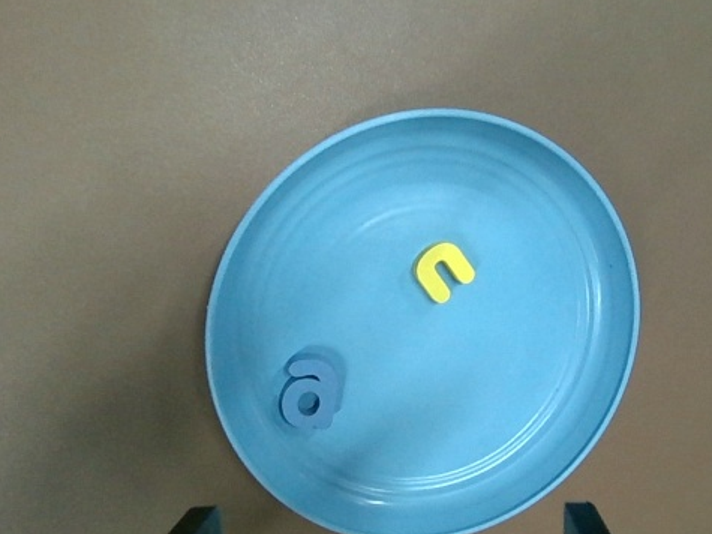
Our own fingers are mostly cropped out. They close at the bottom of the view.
Question: Check the distance from my fingertips to the blue plate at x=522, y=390.
Answer: Roughly 14.0cm.

Question: Is the yellow letter within a radius of 5cm around the gripper fingertips? Write 1 for yes and 0 for no.
Answer: 0

